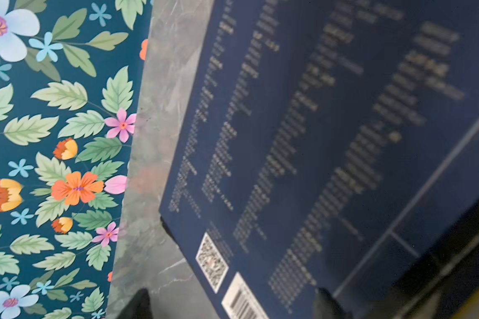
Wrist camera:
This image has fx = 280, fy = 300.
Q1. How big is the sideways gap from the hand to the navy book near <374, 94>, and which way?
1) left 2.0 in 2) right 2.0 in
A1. 2

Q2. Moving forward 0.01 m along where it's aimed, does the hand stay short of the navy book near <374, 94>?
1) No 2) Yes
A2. 2

